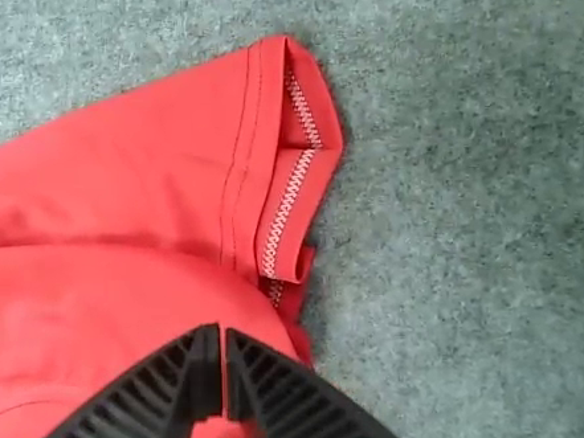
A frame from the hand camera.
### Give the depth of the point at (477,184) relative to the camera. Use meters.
The point at (477,184) has a depth from the camera of 0.255 meters.

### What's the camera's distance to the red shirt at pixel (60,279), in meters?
The red shirt at pixel (60,279) appears at a camera distance of 0.238 meters.

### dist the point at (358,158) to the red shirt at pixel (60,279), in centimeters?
distance from the point at (358,158) to the red shirt at pixel (60,279) is roughly 13.4 centimeters

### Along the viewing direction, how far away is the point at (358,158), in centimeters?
From the lens, the point at (358,158) is about 25.8 centimeters away.

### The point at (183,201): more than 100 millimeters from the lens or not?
yes

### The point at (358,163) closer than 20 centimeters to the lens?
no

